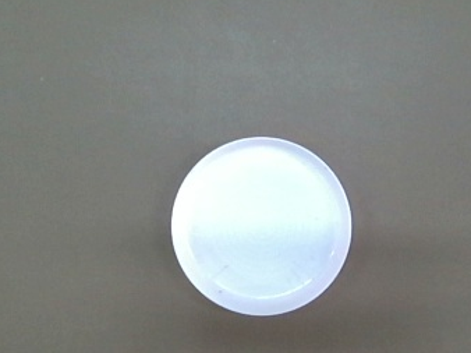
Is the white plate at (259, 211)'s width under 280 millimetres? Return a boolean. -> True
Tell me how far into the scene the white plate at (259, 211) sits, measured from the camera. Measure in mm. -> It's about 564 millimetres away.
